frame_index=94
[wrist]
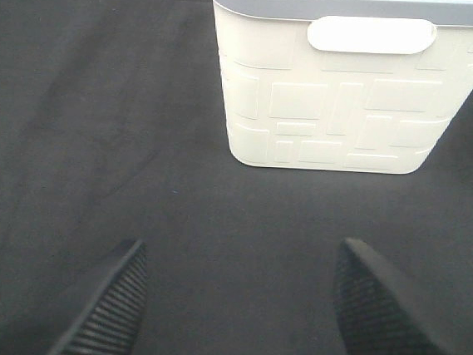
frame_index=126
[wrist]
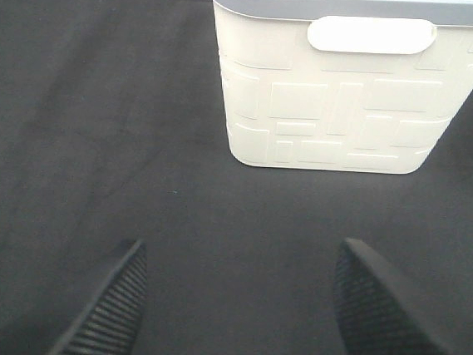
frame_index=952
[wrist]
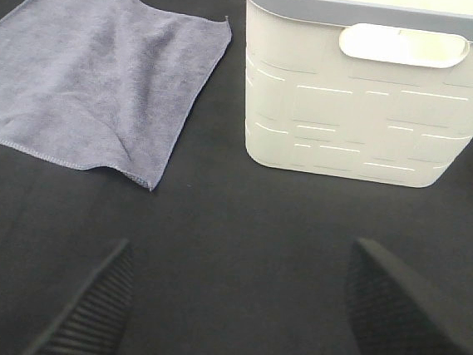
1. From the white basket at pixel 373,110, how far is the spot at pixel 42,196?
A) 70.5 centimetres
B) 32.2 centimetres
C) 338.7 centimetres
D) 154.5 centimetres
B) 32.2 centimetres
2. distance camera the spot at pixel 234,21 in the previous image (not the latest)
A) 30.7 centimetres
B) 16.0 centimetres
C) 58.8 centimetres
A) 30.7 centimetres
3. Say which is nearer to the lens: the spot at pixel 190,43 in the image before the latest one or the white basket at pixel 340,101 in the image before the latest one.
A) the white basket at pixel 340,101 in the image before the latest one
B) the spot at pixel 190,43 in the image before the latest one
A) the white basket at pixel 340,101 in the image before the latest one
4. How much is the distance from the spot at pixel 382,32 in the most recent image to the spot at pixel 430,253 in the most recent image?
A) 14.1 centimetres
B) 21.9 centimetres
B) 21.9 centimetres
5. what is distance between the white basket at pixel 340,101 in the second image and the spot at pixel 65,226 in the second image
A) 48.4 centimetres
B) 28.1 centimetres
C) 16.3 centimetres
B) 28.1 centimetres
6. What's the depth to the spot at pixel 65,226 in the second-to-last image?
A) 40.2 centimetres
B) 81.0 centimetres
A) 40.2 centimetres
